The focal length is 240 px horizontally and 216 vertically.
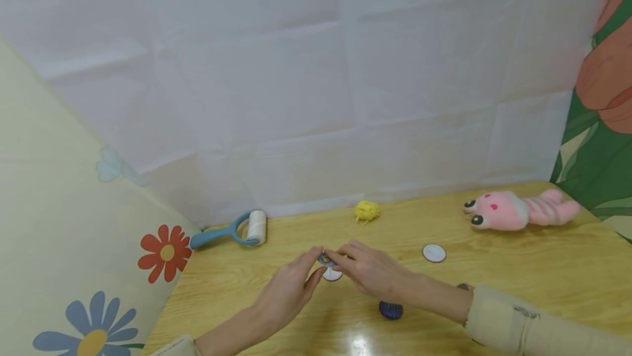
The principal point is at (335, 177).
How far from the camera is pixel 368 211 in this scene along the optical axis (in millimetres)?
633

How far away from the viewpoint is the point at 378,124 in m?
0.544

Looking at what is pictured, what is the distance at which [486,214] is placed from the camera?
546 millimetres

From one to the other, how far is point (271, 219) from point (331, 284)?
283mm

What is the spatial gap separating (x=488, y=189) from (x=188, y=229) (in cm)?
84.1

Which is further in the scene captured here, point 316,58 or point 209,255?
point 209,255

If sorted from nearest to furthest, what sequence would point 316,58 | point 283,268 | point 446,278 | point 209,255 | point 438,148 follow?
point 283,268
point 316,58
point 446,278
point 438,148
point 209,255

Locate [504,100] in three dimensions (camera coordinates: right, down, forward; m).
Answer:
(0.375, -0.190, 0.532)

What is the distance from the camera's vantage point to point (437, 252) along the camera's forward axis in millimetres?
542

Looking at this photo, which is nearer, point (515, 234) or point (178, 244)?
point (515, 234)

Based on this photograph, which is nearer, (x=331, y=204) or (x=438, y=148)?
(x=438, y=148)

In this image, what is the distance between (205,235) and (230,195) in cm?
13.1

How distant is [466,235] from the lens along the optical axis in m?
0.571

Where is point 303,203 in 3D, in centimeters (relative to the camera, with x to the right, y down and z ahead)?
(-9.1, 7.9, 69.3)

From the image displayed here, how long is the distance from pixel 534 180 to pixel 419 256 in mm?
407

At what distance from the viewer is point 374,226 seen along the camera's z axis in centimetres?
63.3

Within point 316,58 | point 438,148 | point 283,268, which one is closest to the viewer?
point 283,268

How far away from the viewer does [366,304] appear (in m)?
0.474

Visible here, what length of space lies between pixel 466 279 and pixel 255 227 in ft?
1.668

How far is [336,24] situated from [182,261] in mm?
680

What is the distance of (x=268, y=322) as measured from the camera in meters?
0.310

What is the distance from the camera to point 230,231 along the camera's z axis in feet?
2.070

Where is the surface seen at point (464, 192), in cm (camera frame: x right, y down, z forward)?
(36.5, 4.4, 67.3)
